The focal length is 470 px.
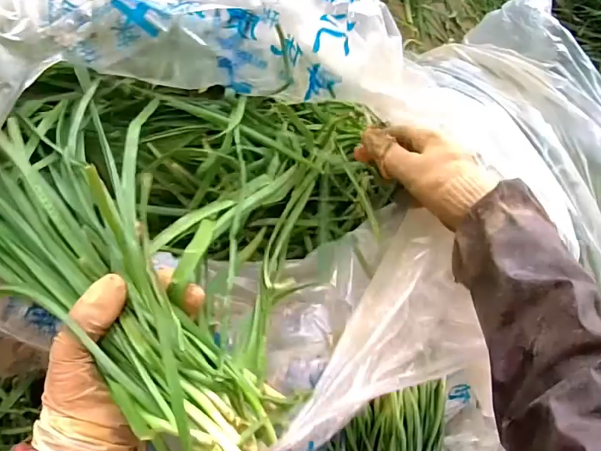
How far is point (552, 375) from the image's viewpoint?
10.75 inches

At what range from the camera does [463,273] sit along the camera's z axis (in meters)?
0.351

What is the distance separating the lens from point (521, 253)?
30.6 centimetres

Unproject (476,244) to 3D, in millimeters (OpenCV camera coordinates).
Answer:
(133, 8, 332)

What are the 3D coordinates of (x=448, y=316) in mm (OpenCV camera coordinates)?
(138, 73, 405)

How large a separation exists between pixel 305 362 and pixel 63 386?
193 millimetres

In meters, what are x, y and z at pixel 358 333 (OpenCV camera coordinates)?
(0.046, 0.077, 0.344)

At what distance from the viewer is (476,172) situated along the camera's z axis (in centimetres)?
35.3

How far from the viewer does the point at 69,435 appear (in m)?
0.231

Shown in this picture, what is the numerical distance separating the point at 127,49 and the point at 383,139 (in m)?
0.226

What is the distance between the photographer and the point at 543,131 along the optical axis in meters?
0.531

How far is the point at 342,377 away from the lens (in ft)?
1.005

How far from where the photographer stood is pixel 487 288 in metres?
0.319

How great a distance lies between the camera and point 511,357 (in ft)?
0.980
